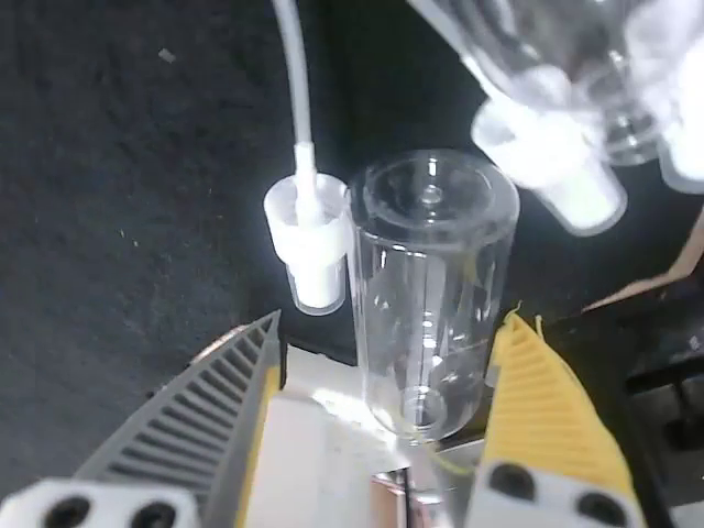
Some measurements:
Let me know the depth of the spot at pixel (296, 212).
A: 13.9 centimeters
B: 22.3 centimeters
A
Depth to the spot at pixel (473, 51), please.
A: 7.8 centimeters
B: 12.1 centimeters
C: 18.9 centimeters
B
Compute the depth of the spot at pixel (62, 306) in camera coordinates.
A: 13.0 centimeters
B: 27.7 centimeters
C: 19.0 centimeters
C
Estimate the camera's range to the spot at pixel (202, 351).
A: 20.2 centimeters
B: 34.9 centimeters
A
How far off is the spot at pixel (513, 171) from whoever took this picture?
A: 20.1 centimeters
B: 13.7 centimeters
B
